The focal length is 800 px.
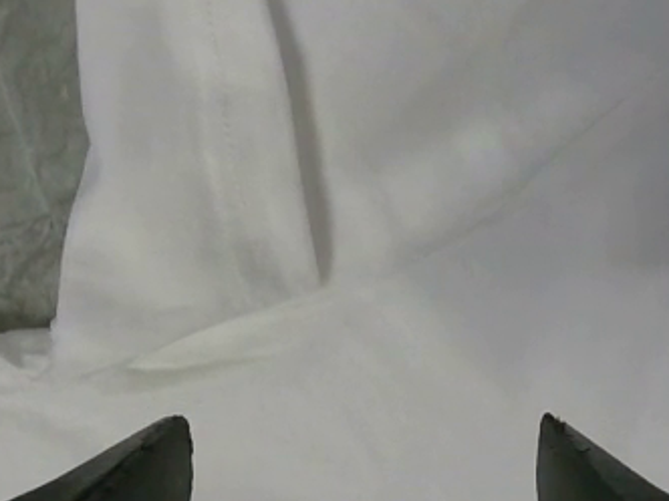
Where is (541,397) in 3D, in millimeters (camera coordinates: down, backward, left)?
(37, -194, -52)

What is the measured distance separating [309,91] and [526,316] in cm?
7.4

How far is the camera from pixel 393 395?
0.21 meters

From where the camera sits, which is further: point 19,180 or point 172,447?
point 19,180

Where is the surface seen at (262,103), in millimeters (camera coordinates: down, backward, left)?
(-35, -195, 17)

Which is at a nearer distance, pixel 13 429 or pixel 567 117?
pixel 567 117

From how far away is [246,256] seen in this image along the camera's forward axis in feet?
0.66

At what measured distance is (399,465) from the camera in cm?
22.0

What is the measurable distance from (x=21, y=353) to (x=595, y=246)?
190 mm

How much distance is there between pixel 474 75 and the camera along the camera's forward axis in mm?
173

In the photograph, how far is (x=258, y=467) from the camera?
243mm

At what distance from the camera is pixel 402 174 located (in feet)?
0.62

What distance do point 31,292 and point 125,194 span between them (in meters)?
0.08

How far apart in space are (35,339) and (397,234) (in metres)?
0.14

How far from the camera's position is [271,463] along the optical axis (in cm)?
24.0

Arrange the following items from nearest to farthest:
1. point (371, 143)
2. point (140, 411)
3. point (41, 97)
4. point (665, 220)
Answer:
1. point (665, 220)
2. point (371, 143)
3. point (41, 97)
4. point (140, 411)

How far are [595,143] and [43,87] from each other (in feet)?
0.48

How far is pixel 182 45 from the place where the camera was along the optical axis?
7.82 inches

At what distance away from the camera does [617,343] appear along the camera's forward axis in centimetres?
18.0

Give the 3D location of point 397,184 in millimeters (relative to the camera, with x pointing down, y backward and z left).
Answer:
(-15, -190, -15)

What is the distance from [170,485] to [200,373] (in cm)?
10.7

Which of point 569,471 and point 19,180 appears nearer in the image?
point 569,471

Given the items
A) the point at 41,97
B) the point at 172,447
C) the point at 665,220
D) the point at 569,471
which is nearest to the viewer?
the point at 569,471
